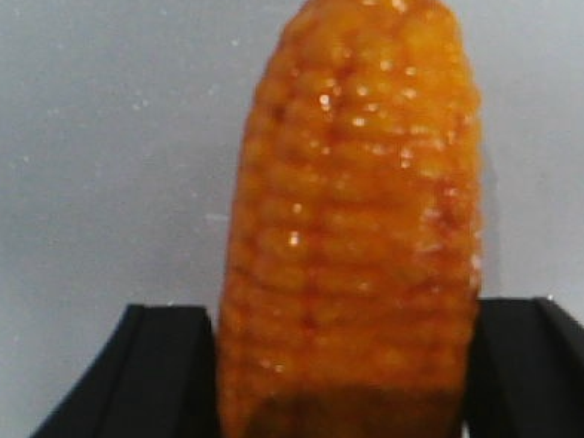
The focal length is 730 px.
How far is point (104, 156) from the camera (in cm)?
14.3
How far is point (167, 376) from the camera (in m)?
0.093
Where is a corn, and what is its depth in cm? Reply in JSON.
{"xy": [351, 281], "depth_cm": 9.7}
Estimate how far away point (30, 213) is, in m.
0.145
